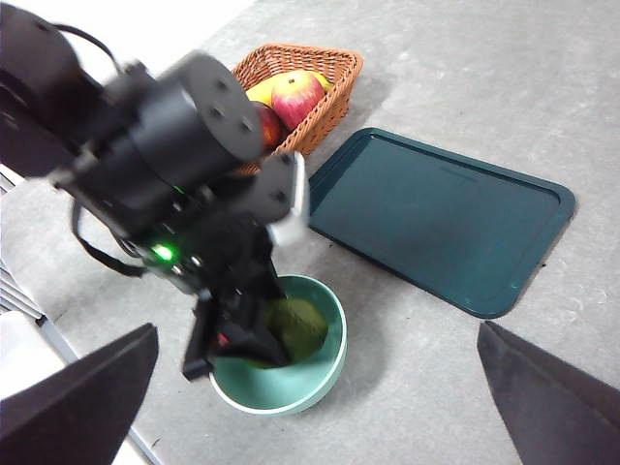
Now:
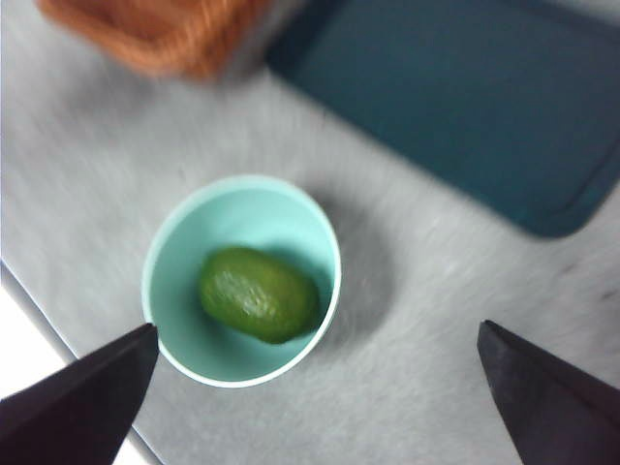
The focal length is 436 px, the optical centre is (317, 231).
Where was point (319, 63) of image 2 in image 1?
[326, 212]
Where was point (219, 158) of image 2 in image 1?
hidden
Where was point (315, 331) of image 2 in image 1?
[325, 390]
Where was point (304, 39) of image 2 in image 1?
[316, 198]
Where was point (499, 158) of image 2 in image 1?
[450, 266]
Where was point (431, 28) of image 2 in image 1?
[400, 189]
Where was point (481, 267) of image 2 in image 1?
[445, 340]
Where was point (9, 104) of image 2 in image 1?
[97, 246]
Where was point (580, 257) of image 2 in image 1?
[512, 329]
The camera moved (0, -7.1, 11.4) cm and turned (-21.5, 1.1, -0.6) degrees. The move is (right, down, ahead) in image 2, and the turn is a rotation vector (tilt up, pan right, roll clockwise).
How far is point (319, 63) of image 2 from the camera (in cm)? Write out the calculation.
Same point in image 1: (326, 212)
Lens distortion: small
Corrected for the turn = (326, 212) rotated by (21.5, -1.1, 0.6) degrees = (319, 37)
Parallax in y = 37 - 63 = -26 px
Pixels from centre = 37 - 231 = -194 px
Depth = (focal length * move down - pixels from centre * move ahead) / parallax = (436 * (-7.1) - (-194) * 11.4) / (-26) = (-3095.6 - (-2211.6)) / (-26) = -884 / (-26) = 34.0 cm
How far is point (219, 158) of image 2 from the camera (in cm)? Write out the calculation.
Same point in image 1: hidden, so can't triangulate
Estimated depth ~ 34.3 cm
